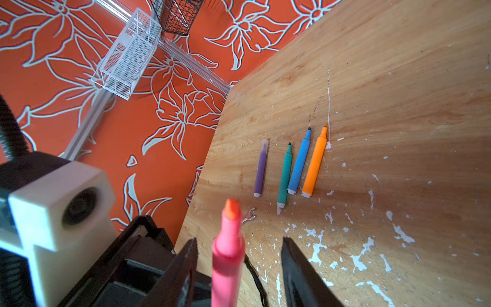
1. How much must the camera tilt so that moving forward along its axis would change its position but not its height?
30°.
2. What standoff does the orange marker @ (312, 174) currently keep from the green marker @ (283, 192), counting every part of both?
39 mm.
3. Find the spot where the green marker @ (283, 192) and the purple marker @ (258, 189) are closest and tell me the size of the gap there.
62 mm.
